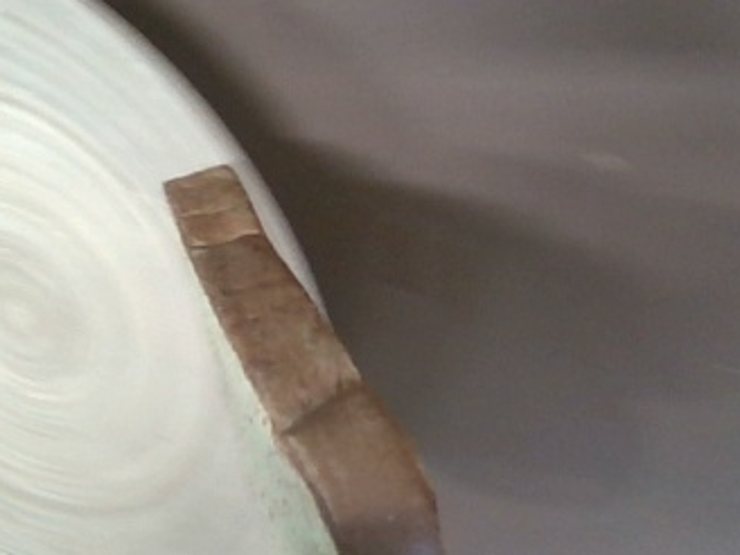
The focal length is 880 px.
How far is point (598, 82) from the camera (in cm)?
25.7
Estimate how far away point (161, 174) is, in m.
0.274
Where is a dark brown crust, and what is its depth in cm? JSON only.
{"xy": [335, 429], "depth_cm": 14.6}
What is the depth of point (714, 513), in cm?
31.1
